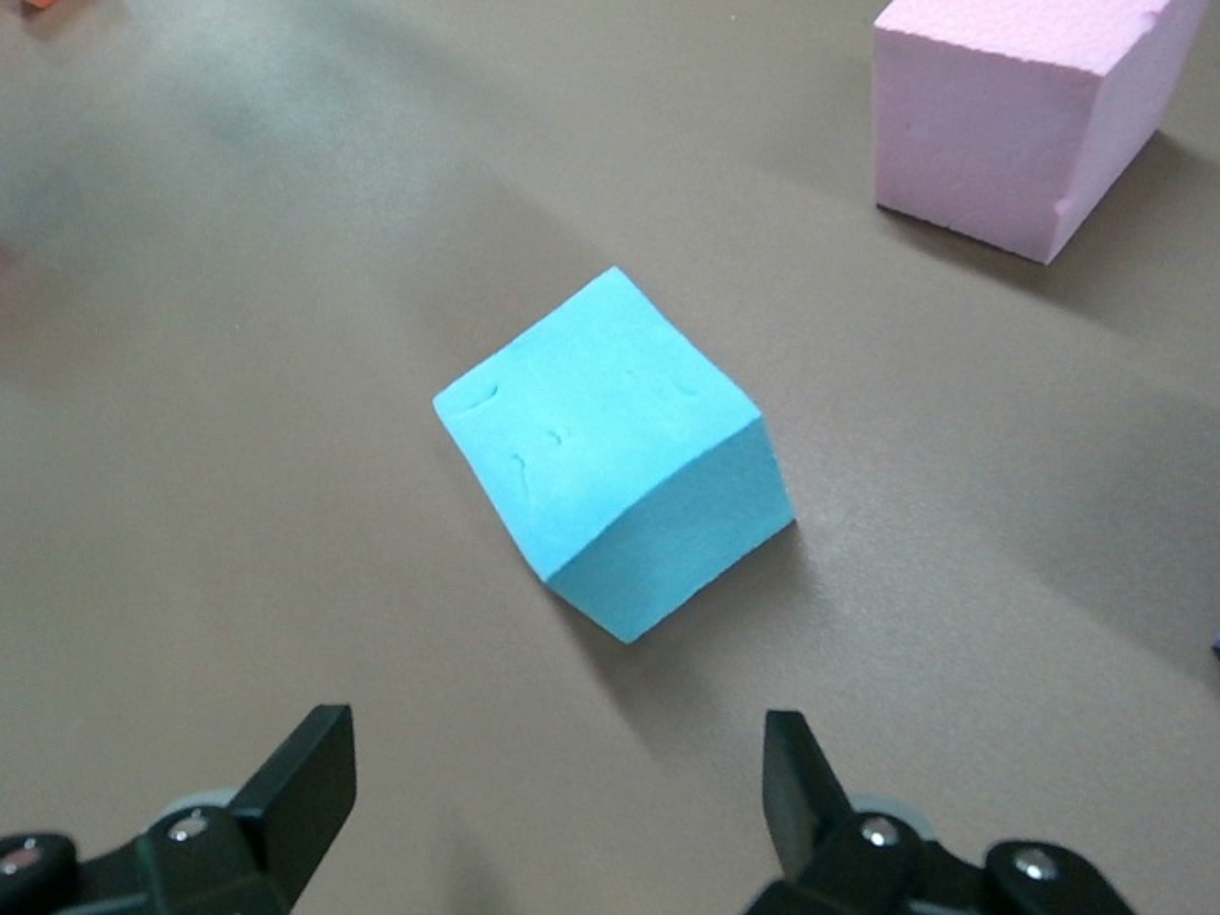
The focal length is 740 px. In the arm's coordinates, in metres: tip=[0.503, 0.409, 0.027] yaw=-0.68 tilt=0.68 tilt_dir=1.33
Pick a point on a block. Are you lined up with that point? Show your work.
Block: pixel (620, 456)
Going straight down, the gripper lands at: (620, 748)
Offset right in the picture ~ 0.021 m
Offset up in the picture ~ 0.053 m
Picture right, in the arm's axes = (cos(yaw), sin(yaw)) = (cos(-0.68), sin(-0.68)) = (0.778, -0.629)
Picture up, in the arm's axes = (-sin(yaw), cos(yaw)) = (0.629, 0.778)
Move = offset right * picture right + offset up * picture up = 0.021 * (0.778, -0.629) + 0.053 * (0.629, 0.778) = (0.050, 0.028) m
New position = tip + move = (0.503, 0.409) + (0.050, 0.028) = (0.553, 0.437) m
Distance to move = sqrt(0.050**2 + 0.028**2) = 0.057 m
Lined up (within 0.02 m)? 0.057 >= 0.02, so no
